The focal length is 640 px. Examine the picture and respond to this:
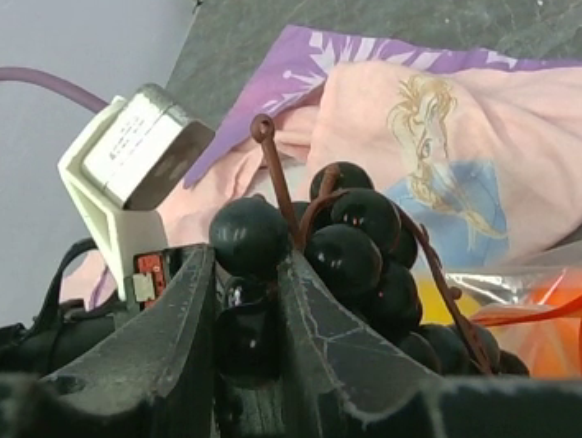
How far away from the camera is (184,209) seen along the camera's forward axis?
0.55 meters

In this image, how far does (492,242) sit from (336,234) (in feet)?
0.78

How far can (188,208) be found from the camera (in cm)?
54.5

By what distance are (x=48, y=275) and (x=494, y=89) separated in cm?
55.7

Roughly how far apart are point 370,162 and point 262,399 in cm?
24.5

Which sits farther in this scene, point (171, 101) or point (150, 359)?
point (171, 101)

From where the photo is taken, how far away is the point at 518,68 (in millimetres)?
413

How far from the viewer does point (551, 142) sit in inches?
13.51

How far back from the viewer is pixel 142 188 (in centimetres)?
21.7

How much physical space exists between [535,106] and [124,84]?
0.59 metres

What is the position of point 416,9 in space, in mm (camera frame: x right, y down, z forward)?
(101, -169, 514)

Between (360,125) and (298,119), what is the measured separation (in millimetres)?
73

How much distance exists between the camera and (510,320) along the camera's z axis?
0.28 m

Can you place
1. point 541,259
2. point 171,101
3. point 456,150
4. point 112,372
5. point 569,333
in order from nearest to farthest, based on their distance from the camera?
1. point 112,372
2. point 171,101
3. point 569,333
4. point 541,259
5. point 456,150

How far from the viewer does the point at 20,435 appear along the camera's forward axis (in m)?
0.03

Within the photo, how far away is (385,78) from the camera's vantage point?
432 mm

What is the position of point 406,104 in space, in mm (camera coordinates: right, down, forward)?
(74, -74, 413)

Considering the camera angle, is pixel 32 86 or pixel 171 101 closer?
pixel 171 101

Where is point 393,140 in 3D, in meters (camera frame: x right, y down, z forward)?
(0.068, -0.052, 0.428)

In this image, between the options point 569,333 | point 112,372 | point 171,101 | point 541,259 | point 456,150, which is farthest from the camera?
point 456,150

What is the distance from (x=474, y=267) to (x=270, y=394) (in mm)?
174

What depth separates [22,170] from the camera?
725 millimetres
